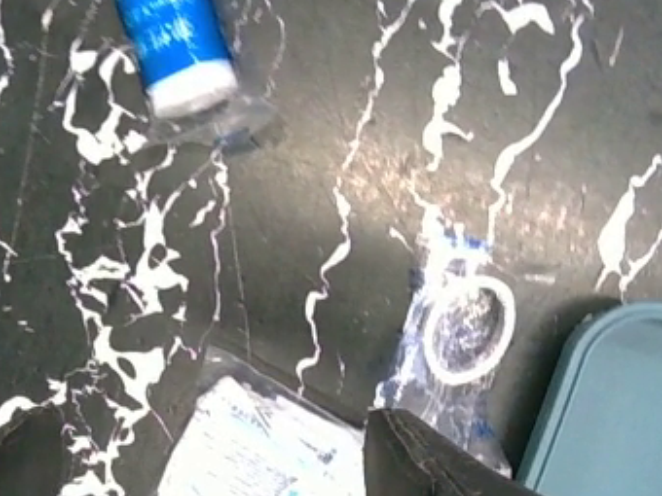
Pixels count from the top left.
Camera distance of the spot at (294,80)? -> 27.2cm
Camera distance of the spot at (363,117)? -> 27.1cm
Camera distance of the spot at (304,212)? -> 27.2cm
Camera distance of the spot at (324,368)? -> 27.3cm
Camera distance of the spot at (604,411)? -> 26.9cm
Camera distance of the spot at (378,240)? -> 27.2cm
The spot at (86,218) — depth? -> 27.4cm
